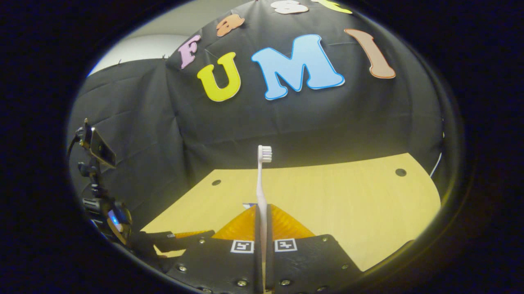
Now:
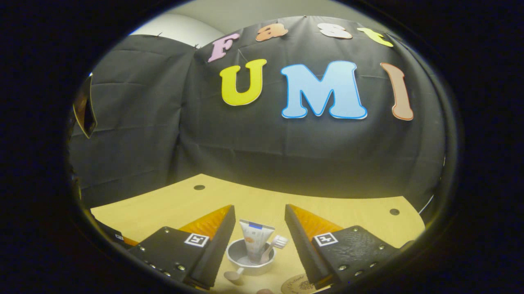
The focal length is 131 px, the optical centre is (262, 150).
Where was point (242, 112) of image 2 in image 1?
[231, 104]
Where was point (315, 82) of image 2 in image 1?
[286, 60]
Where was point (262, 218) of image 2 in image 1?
[274, 196]
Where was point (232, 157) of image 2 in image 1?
[236, 147]
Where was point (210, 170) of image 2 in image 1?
[220, 163]
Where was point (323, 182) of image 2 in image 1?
[322, 151]
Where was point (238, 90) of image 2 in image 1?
[220, 87]
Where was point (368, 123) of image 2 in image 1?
[349, 88]
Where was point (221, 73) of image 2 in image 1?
[198, 75]
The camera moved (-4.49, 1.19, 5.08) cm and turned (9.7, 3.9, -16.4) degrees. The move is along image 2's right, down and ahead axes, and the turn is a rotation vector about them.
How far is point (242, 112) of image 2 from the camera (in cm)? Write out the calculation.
Match in image 1: (231, 104)
Lens distortion: too large to triangulate
Estimated depth ≈ 62.3 cm
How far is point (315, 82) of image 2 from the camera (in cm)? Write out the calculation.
Match in image 1: (286, 60)
Lens distortion: too large to triangulate
Estimated depth ≈ 44.1 cm
